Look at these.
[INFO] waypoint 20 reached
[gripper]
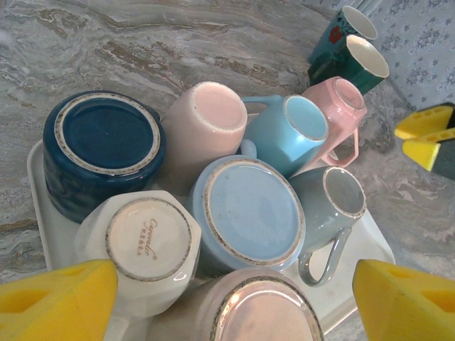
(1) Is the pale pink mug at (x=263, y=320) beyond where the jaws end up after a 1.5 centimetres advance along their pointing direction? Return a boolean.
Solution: true
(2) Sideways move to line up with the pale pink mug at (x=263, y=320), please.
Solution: right: 1.6 centimetres
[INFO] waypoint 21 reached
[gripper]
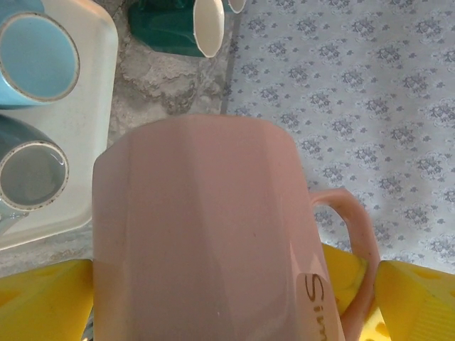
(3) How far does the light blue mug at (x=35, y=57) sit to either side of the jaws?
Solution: left: 13.3 centimetres
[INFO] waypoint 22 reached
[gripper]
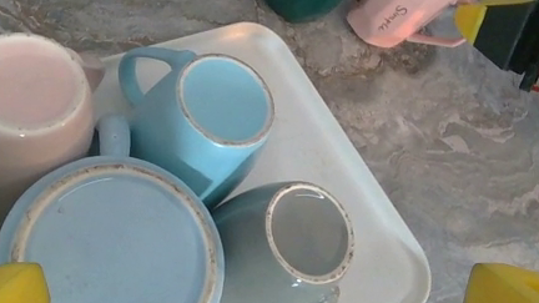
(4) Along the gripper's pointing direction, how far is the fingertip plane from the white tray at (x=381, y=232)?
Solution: 24.4 centimetres
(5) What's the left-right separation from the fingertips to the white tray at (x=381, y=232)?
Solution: right: 10.2 centimetres
